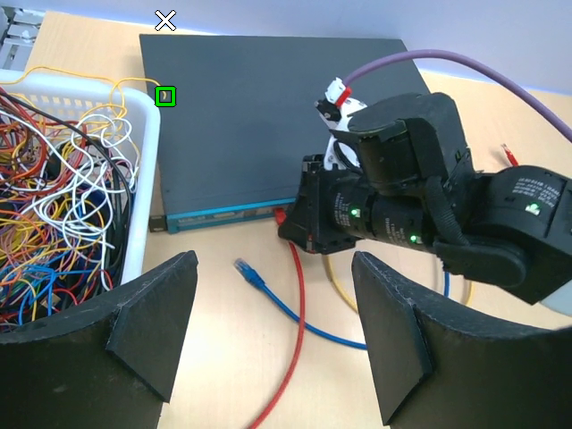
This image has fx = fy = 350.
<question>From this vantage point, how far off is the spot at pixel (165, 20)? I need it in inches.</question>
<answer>21.5</answer>
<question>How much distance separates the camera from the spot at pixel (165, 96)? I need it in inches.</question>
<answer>17.2</answer>
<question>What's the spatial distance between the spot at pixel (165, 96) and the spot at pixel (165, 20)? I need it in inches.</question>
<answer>7.6</answer>
